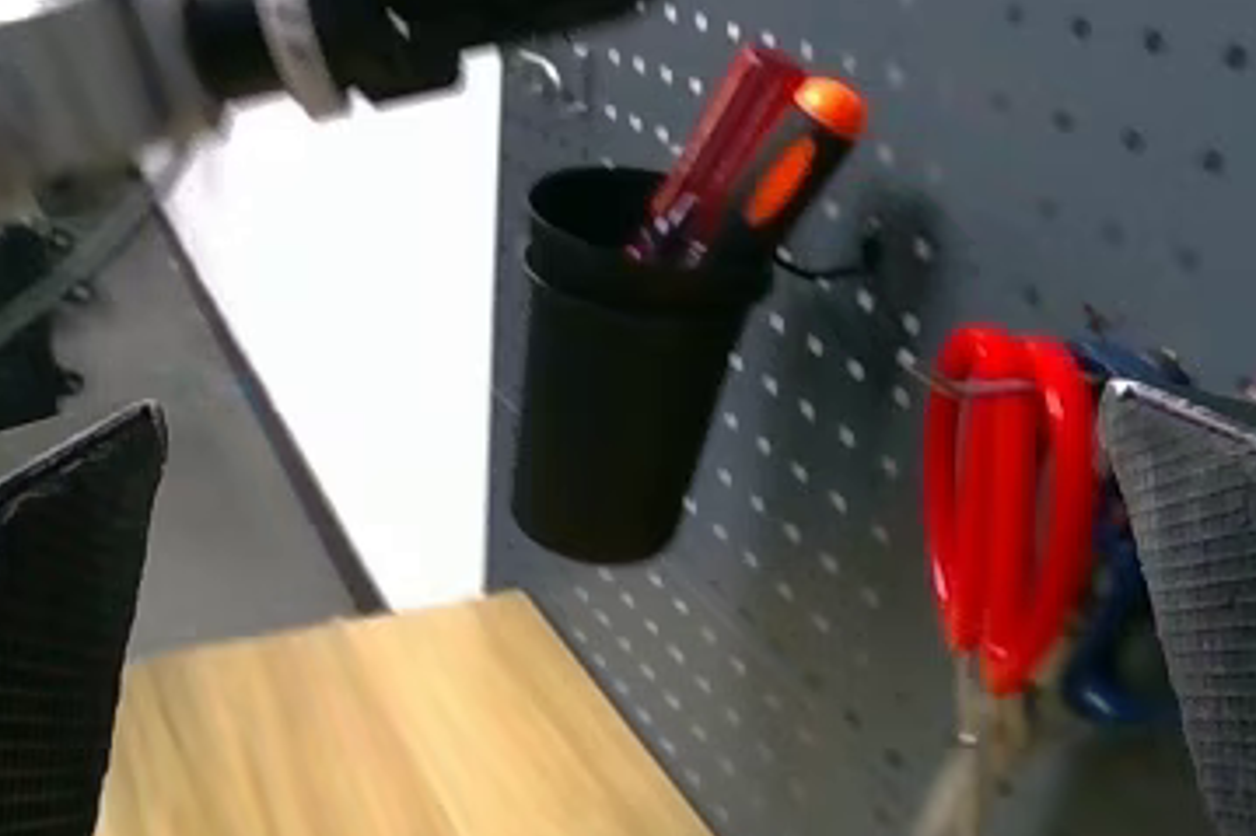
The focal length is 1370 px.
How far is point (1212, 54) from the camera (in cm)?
30.9
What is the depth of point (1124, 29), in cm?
33.2
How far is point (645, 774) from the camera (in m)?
0.610
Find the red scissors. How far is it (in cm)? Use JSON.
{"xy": [1009, 575], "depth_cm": 31.1}
